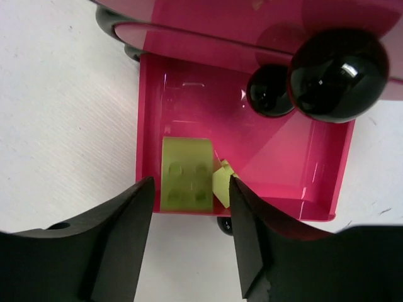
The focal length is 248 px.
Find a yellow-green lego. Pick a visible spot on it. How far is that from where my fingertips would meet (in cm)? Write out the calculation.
Where the fingertips would meet: pixel (191, 182), depth ≈ 14.9 cm
Yellow-green lego: pixel (186, 173), depth ≈ 19.5 cm
Forward = object depth − fingertip depth = 19.5 − 14.9 = 4.6 cm
Right of the fingertips ≈ -0.6 cm
Down from the fingertips ≈ -0.2 cm
Total distance = √(forward² + right² + down²) = √(4.6² + (-0.6)² + (-0.2)²) = 4.6 cm
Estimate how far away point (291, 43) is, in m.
0.09
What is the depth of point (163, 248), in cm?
24.8
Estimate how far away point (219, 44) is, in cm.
11.2
